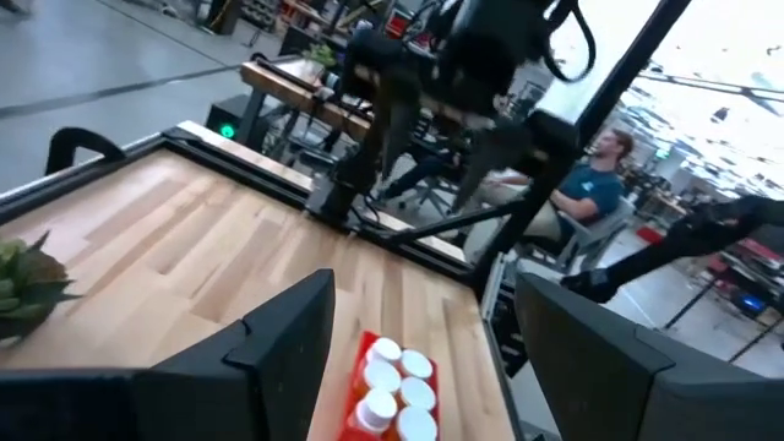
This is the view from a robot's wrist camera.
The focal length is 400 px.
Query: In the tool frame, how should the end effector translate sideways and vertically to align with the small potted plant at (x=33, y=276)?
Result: 0.320 meters to the left, 0.101 meters down
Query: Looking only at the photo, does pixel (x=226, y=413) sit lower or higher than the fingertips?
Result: lower
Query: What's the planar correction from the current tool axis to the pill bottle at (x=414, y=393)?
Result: 0.012 meters to the right, 0.287 meters down
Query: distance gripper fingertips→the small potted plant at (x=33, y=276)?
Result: 0.392 meters
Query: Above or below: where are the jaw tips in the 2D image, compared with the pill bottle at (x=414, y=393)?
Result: above
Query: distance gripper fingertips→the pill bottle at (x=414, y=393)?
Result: 0.393 meters
